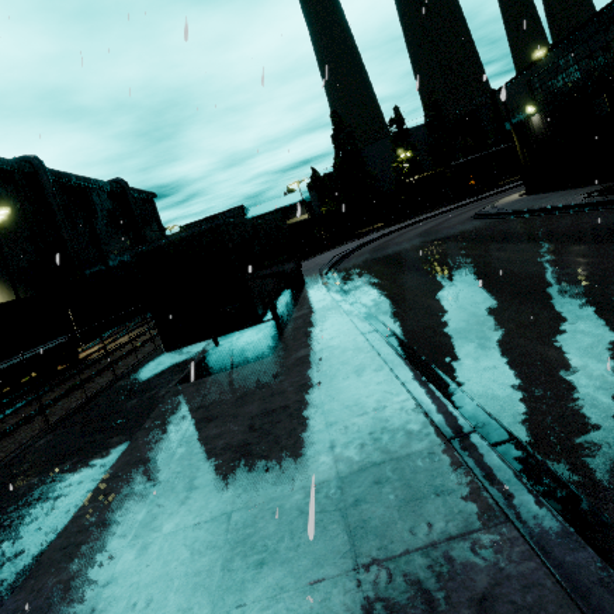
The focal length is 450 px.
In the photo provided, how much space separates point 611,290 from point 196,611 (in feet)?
29.1

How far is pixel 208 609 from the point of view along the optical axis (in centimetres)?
391

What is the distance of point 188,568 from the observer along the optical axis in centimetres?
449

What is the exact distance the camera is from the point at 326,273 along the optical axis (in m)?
28.0

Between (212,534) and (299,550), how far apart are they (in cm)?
115

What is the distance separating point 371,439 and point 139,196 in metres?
61.1

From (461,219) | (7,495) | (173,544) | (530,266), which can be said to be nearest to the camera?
(173,544)

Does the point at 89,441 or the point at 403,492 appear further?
the point at 89,441

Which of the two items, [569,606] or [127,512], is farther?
[127,512]

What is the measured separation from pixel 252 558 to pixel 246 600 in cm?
48

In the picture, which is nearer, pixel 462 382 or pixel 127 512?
pixel 127 512

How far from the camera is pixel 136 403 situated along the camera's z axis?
13.2m

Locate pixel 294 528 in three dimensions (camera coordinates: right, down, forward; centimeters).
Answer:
(-14, 212, 456)

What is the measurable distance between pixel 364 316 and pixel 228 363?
4134 millimetres

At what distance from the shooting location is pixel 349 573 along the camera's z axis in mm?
3804

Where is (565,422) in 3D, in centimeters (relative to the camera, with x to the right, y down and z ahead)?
(286, 125, 532)

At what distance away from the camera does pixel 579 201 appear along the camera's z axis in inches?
816

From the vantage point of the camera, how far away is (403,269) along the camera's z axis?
2031cm

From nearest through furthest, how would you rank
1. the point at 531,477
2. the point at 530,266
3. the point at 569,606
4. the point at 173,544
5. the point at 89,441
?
the point at 569,606
the point at 531,477
the point at 173,544
the point at 89,441
the point at 530,266

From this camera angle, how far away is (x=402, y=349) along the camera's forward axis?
30.7 ft

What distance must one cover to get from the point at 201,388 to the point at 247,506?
5.82 meters

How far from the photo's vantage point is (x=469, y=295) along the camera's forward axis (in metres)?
12.0

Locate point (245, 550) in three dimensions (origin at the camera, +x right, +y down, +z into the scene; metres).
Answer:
(-0.60, 2.29, 4.49)
